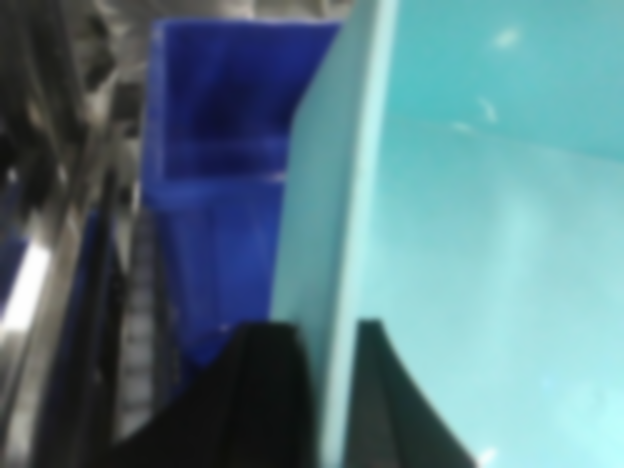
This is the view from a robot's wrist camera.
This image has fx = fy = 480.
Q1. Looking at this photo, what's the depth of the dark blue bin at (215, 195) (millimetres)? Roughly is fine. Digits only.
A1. 334

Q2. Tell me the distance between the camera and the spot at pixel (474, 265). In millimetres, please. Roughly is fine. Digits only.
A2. 199

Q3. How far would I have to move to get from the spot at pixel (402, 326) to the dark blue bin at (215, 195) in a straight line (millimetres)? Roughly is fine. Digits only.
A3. 188

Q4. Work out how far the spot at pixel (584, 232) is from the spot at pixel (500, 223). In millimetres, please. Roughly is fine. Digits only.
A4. 43

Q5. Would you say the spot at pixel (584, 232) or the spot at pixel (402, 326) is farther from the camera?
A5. spot at pixel (584, 232)

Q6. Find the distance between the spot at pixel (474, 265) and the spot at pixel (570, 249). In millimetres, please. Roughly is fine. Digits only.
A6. 52

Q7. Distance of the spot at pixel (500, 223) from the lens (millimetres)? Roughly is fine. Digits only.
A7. 211

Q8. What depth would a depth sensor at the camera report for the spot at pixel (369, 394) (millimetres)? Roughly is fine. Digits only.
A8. 82

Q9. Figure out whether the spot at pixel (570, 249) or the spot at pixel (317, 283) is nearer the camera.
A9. spot at pixel (317, 283)

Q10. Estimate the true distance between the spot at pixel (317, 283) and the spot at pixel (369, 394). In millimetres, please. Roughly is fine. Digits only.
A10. 36

